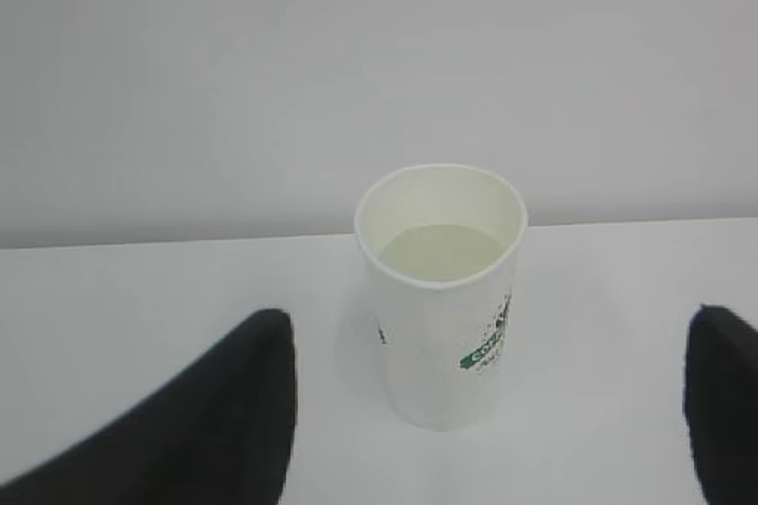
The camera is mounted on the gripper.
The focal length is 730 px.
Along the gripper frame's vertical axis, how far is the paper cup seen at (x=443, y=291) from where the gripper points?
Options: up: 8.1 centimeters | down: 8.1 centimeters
down: 8.1 centimeters

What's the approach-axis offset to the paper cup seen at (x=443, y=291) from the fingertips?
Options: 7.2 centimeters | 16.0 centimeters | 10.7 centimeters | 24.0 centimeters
16.0 centimeters

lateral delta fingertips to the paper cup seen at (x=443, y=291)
Left: 1.7 centimeters.

